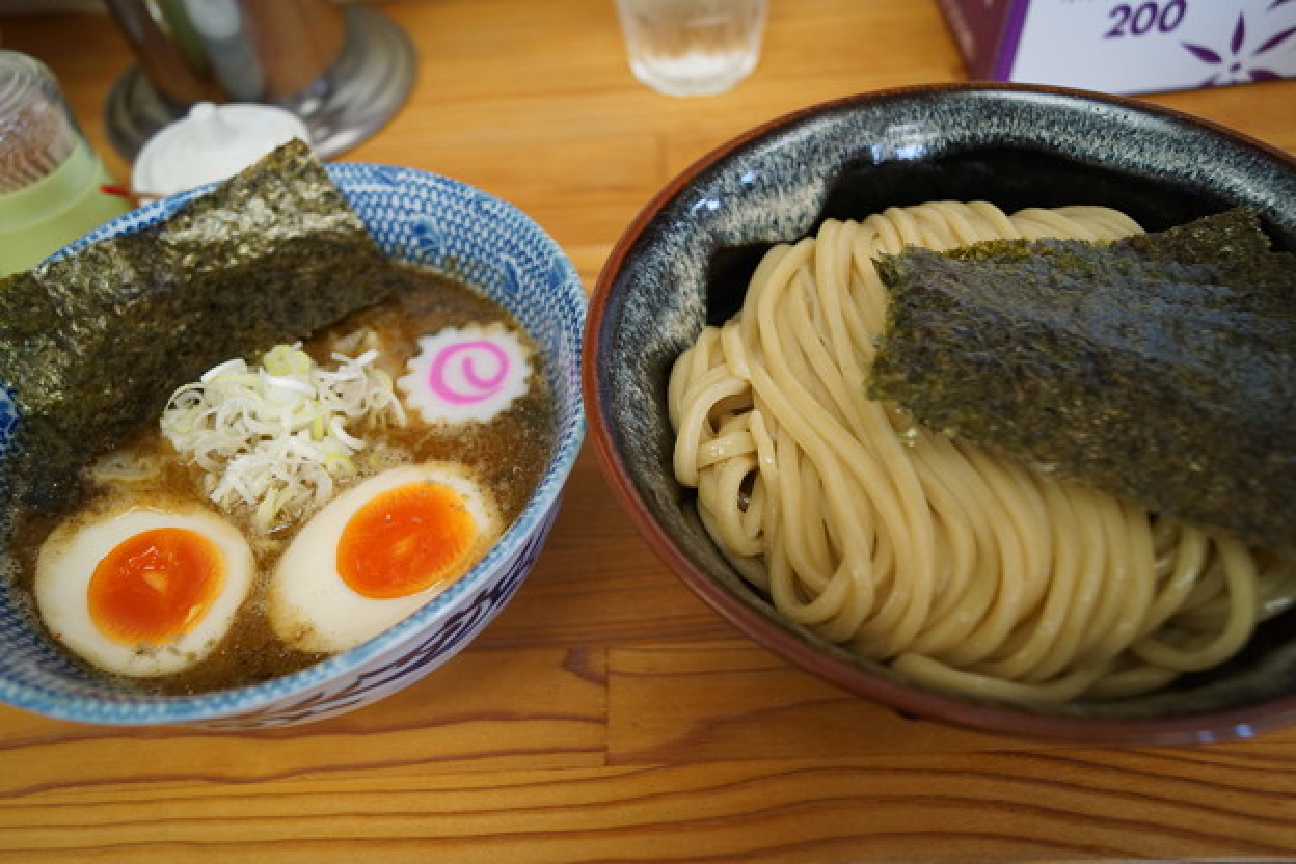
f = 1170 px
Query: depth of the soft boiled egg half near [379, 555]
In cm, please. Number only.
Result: 24.9
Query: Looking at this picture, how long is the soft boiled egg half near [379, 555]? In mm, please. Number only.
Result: 53
